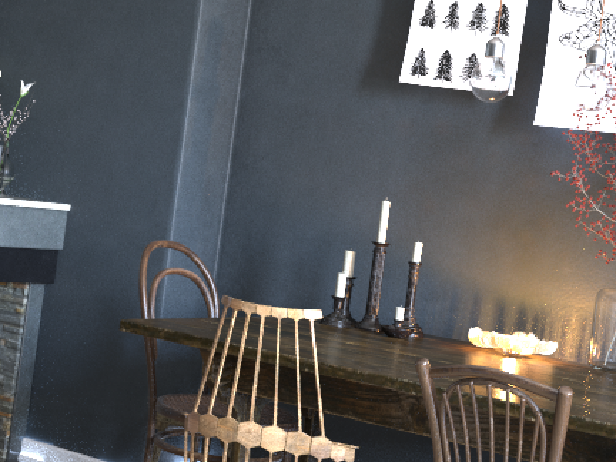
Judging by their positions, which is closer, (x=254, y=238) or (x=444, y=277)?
(x=444, y=277)

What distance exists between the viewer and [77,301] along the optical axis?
4645 millimetres

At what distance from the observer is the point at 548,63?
3.99 metres

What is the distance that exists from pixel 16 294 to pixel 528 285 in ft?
6.14

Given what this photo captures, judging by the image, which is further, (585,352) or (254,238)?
(254,238)

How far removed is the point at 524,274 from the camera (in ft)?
13.4

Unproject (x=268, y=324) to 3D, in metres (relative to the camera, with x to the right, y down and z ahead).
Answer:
(-0.12, 0.27, 3.73)

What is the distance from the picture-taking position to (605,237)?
369cm

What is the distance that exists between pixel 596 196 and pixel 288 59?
124cm

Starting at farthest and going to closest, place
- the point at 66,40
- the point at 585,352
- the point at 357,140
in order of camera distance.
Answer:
the point at 66,40 > the point at 357,140 > the point at 585,352

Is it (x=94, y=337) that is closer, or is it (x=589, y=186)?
(x=589, y=186)

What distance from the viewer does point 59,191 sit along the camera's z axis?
4717 millimetres

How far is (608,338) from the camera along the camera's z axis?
3.62 m

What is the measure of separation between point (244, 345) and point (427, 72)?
1.44 meters

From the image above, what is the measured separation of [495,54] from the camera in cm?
343

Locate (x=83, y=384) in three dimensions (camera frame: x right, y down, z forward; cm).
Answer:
(-82, 56, 461)

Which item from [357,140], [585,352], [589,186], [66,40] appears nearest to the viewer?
[589,186]

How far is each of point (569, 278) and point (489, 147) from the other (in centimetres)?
50

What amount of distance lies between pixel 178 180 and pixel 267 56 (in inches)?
23.1

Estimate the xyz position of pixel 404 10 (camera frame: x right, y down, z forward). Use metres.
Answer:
(0.33, -0.76, 4.35)

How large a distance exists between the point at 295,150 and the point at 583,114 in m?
1.10

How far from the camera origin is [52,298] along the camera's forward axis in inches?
185

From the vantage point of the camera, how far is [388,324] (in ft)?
14.2
